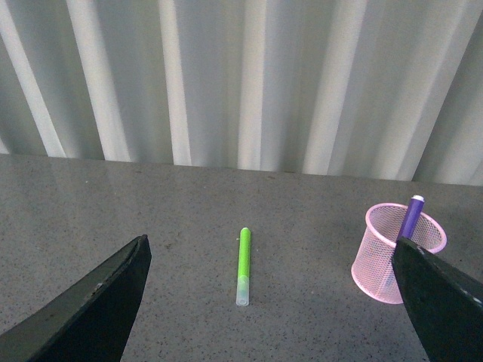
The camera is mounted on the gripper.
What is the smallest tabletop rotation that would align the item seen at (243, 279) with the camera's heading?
1 degree
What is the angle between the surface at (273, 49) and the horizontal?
87 degrees
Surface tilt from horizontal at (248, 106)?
87 degrees
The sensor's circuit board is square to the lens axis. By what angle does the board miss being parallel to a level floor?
59 degrees
